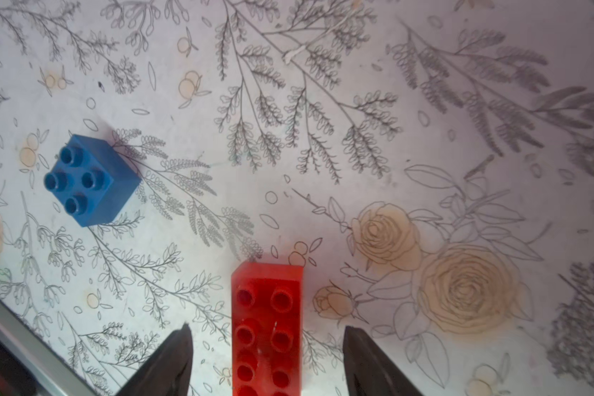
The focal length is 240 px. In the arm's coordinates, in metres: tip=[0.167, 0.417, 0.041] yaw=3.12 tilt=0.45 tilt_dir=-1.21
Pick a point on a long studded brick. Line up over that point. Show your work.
Long studded brick: pixel (267, 343)
Spot straight below the gripper: (280, 339)
Gap right in the picture: about -0.006 m
Gap up in the picture: about -0.004 m
Picture right, in the arm's axes = (cos(yaw), sin(yaw)) = (cos(3.12), sin(3.12)) = (-1.000, 0.022)
Picture up, in the arm's axes = (-sin(yaw), cos(yaw)) = (-0.022, -1.000)
Move = gap right * picture right + gap up * picture up = -0.006 * (-1.000, 0.022) + (-0.004) * (-0.022, -1.000) = (0.006, 0.004) m
Goal = tip + move = (0.167, 0.417) + (0.006, 0.004) = (0.173, 0.421) m
Length of the move = sqrt(0.006^2 + 0.004^2) = 0.007 m
Lined up to begin with (within 0.02 m)? 0.007 < 0.02, so yes
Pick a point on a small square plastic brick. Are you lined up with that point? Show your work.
Small square plastic brick: pixel (91, 180)
Spot straight below the gripper: (280, 339)
Gap right in the picture: about -0.095 m
Gap up in the picture: about 0.063 m
Picture right, in the arm's axes = (cos(yaw), sin(yaw)) = (cos(3.12), sin(3.12)) = (-1.000, 0.022)
Picture up, in the arm's axes = (-sin(yaw), cos(yaw)) = (-0.022, -1.000)
Move = gap right * picture right + gap up * picture up = -0.095 * (-1.000, 0.022) + 0.063 * (-0.022, -1.000) = (0.094, -0.065) m
Goal = tip + move = (0.167, 0.417) + (0.094, -0.065) = (0.261, 0.352) m
Length of the move = sqrt(0.094^2 + (-0.065)^2) = 0.114 m
Lined up (within 0.02 m)? 0.114 >= 0.02, so no
